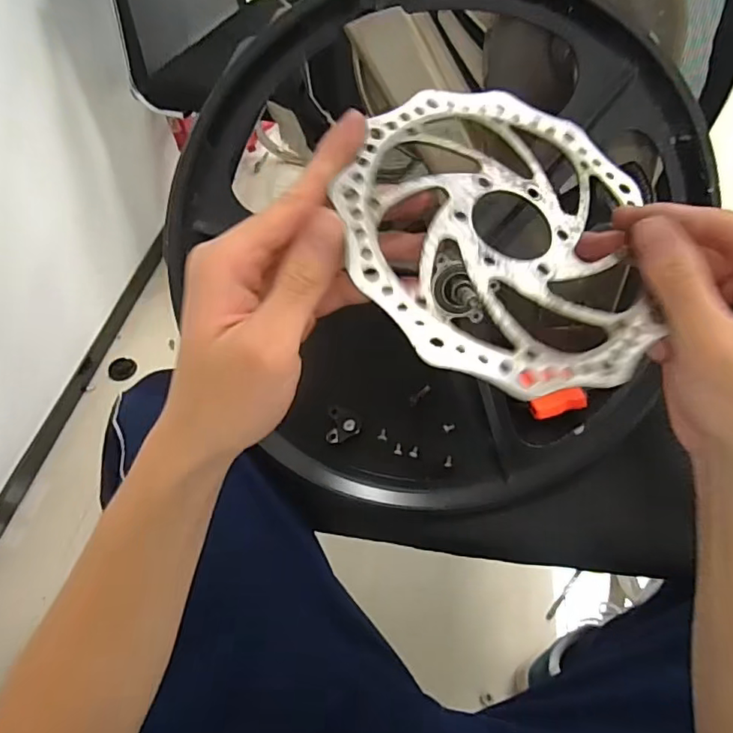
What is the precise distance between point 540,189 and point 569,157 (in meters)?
0.032

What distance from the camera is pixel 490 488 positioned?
0.479 m

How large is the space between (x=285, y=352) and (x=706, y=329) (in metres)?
0.174

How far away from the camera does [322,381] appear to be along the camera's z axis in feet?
1.761

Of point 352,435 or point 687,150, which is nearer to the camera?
point 687,150

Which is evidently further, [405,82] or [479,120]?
[405,82]

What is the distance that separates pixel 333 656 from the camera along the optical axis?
1.415 feet

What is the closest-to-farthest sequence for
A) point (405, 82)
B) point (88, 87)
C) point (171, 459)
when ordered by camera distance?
point (171, 459)
point (405, 82)
point (88, 87)

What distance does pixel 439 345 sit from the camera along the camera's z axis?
202 mm

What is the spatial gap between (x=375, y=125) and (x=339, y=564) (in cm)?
77.9

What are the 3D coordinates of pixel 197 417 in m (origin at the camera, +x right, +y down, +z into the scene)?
(-0.069, 0.021, 0.221)

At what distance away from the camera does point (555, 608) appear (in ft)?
2.686

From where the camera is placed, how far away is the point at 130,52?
0.953 m

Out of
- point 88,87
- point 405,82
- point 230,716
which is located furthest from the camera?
point 88,87

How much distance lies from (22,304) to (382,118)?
2.996 feet

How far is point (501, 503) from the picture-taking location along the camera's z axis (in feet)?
1.575

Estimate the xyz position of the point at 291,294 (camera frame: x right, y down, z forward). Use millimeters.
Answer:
(-29, -28, 209)

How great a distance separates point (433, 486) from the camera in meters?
0.495

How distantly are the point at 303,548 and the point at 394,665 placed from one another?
0.125 meters

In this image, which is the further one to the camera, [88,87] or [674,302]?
[88,87]

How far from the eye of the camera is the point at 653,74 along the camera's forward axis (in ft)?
1.242

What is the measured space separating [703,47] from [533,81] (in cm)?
26.0

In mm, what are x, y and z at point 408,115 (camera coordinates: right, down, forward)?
(19, -112, 242)
